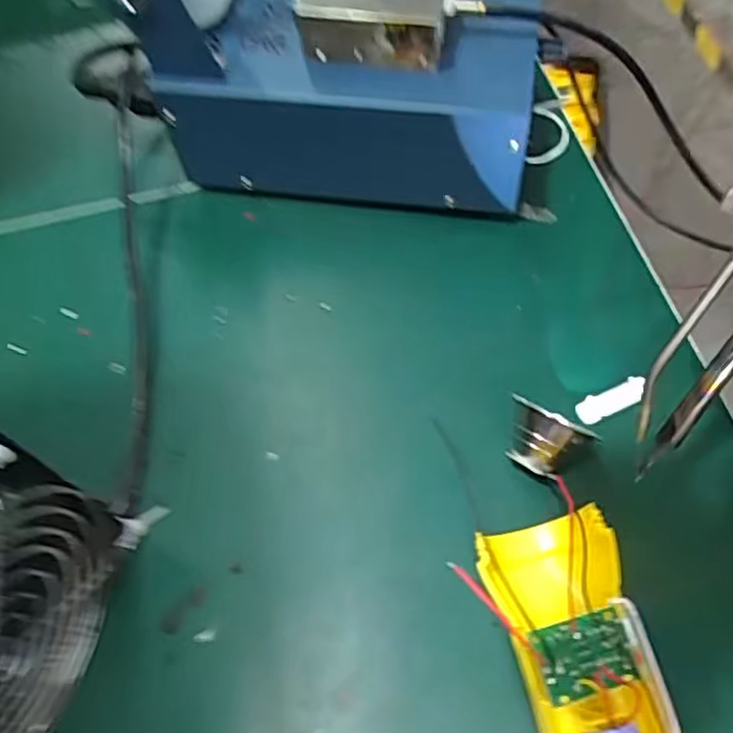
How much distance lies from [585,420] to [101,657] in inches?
8.96

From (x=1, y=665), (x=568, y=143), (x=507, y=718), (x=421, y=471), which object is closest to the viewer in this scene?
(x=1, y=665)

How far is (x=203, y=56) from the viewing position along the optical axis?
0.323 m

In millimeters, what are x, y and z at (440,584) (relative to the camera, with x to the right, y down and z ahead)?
(31, 90, 282)

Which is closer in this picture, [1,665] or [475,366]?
[1,665]

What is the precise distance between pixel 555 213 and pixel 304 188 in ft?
0.443

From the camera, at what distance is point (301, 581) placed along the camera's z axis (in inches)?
11.28

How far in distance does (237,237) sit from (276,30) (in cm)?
10.3

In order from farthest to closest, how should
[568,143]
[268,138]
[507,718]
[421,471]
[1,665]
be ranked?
[568,143] > [268,138] > [421,471] > [507,718] > [1,665]

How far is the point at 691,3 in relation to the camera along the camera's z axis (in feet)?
5.330

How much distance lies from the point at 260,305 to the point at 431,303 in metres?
0.085

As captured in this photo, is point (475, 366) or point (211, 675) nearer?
point (211, 675)

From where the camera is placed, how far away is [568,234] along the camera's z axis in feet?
1.201

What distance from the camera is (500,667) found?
26.8 cm

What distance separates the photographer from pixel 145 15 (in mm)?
304

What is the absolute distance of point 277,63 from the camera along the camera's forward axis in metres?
0.333

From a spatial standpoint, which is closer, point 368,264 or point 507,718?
point 507,718

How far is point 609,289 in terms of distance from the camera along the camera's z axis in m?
0.347

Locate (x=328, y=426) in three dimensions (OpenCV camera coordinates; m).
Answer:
(-0.017, 0.028, 0.320)

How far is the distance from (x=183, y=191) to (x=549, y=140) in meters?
0.210

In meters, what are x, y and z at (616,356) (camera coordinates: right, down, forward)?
(0.121, -0.005, 0.328)

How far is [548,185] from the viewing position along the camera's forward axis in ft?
1.259

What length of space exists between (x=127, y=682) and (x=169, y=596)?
3.4 cm
